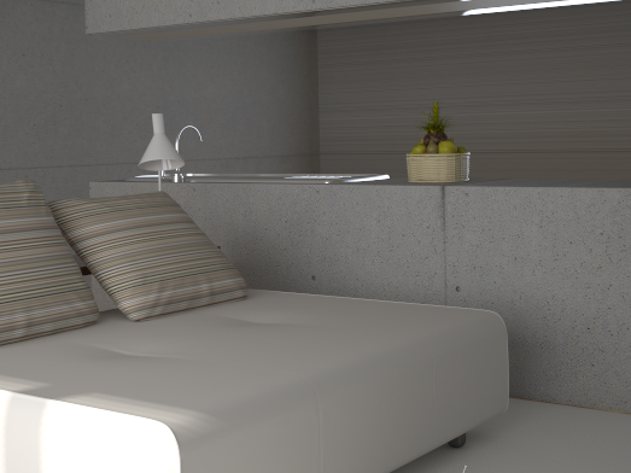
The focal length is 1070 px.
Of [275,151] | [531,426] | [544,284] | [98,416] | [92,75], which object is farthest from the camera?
[275,151]

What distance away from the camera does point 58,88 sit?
7.70m

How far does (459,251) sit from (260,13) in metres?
1.75

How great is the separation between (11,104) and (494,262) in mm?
3773

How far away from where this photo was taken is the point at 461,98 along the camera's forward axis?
978cm

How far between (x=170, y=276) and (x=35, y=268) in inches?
26.7

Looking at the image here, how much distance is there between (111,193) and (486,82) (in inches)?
167

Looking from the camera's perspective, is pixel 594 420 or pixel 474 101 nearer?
pixel 594 420

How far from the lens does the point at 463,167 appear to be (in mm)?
5786

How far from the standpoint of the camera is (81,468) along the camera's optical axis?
3042 millimetres

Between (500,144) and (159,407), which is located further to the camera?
(500,144)

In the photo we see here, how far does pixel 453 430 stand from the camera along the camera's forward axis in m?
4.22

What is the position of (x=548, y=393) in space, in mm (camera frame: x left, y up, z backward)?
(-1088, -732, -5221)

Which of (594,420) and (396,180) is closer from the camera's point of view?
(594,420)

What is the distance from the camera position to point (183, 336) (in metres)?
4.13

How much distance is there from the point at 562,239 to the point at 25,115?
4.07 meters

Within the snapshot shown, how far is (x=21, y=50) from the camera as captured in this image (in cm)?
738

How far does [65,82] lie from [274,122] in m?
2.69

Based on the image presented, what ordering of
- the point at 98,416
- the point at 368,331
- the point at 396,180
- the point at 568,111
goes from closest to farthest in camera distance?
1. the point at 98,416
2. the point at 368,331
3. the point at 396,180
4. the point at 568,111

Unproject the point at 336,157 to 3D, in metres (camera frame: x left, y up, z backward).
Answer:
(-0.20, 0.78, -10.57)

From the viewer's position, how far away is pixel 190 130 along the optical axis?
8979 millimetres

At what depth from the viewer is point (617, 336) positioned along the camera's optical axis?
5.02 metres

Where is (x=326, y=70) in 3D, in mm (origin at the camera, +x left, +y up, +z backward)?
(-110, 1647, -10544)
